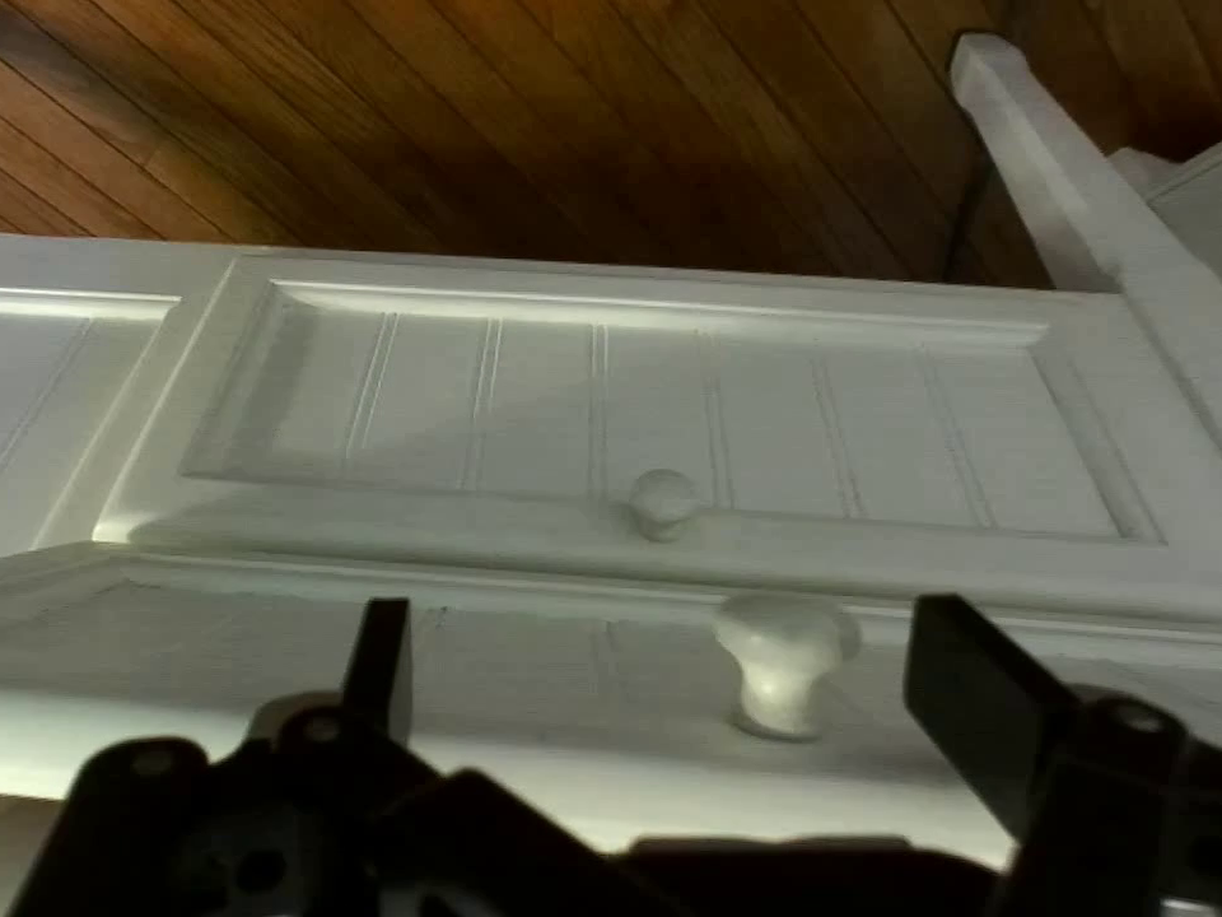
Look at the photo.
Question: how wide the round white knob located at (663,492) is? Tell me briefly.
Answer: It's about 25 mm across.

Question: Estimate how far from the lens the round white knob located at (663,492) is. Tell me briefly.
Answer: I'd estimate 354 mm.

